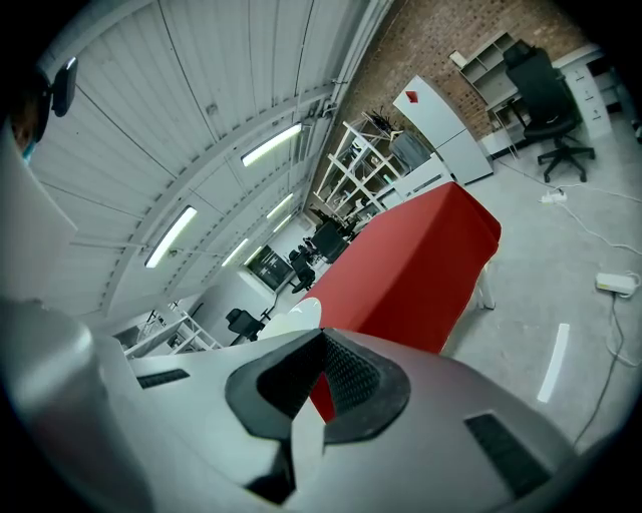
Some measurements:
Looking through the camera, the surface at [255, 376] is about 0.054 metres away.
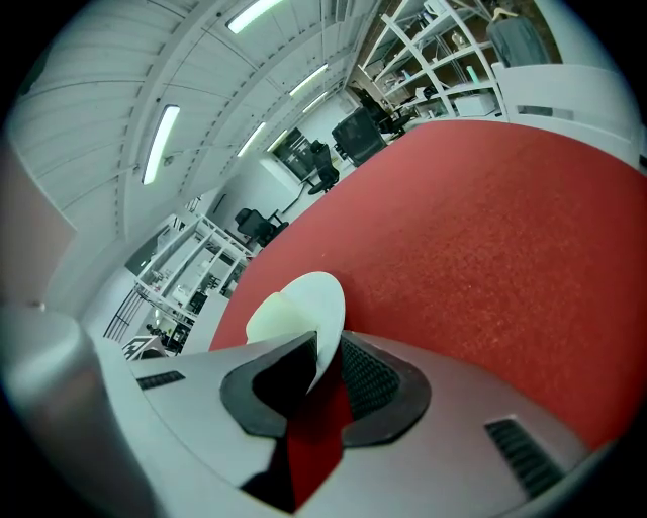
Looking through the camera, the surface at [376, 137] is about 1.354 metres away.
